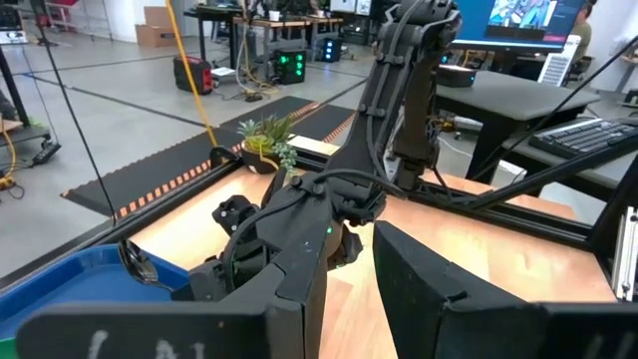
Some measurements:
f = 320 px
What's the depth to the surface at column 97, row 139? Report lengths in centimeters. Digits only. 265.7
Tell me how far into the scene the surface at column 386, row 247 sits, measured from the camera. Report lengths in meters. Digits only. 0.091
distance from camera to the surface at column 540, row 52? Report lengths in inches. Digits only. 46.3
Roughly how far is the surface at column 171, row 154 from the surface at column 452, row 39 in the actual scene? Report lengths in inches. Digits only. 100.1
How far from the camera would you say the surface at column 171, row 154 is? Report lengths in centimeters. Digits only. 254.4
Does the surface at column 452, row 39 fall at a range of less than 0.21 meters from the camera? No.
